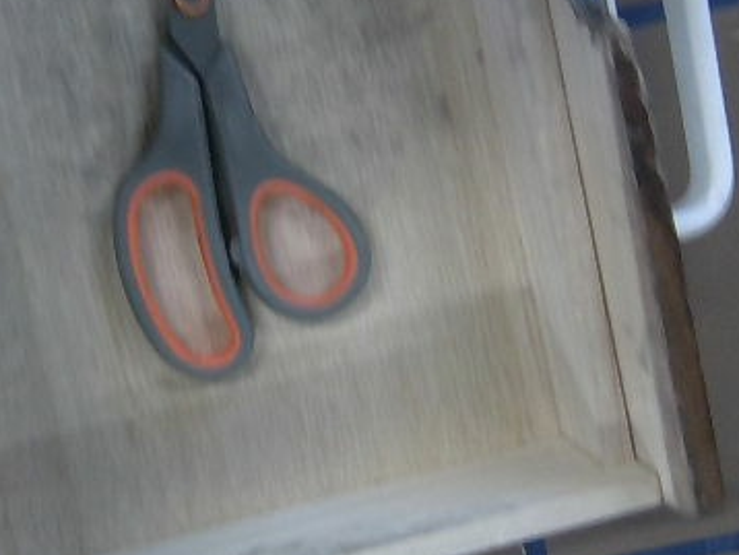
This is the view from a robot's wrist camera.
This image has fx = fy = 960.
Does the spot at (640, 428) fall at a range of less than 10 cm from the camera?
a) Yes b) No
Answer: b) No
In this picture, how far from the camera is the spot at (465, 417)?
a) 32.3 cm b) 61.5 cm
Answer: a) 32.3 cm
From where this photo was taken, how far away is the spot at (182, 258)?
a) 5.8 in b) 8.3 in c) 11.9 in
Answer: c) 11.9 in
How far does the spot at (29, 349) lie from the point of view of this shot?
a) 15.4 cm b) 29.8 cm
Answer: b) 29.8 cm
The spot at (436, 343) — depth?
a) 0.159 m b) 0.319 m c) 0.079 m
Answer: b) 0.319 m
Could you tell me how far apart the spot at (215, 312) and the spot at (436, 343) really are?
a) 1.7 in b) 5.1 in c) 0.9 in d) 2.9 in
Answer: d) 2.9 in
